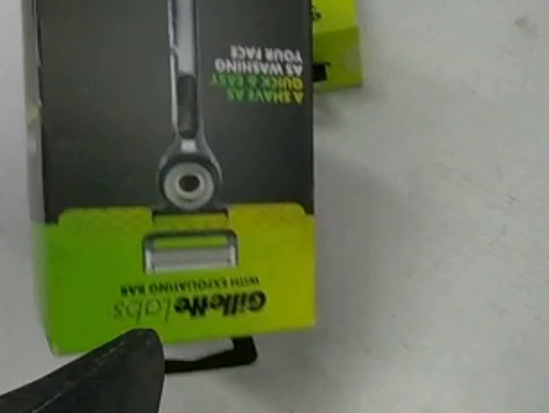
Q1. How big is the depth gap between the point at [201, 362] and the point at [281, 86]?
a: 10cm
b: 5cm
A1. a

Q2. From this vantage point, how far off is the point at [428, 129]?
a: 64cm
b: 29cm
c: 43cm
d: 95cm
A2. c

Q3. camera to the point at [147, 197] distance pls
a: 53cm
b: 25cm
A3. b

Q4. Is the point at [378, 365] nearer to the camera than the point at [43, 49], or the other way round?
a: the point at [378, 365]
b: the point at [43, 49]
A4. b

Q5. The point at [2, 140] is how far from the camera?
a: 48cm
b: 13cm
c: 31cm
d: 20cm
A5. a

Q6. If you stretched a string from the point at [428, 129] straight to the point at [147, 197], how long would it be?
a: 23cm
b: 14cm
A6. a

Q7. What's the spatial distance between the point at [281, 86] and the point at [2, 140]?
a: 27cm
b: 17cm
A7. a

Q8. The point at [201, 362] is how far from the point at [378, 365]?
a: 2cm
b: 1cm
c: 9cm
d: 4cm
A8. c

